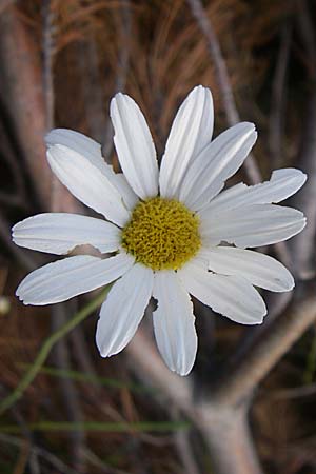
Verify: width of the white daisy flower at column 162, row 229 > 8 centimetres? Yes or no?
No
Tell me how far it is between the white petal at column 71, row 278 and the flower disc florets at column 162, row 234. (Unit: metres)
Roughly 0.021 metres
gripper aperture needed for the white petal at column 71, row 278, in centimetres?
Roughly 0.6 centimetres
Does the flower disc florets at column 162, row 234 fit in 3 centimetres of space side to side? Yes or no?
Yes
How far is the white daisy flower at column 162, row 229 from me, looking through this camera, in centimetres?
Roughly 15.8 centimetres
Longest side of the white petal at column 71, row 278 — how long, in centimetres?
Roughly 1.9 centimetres
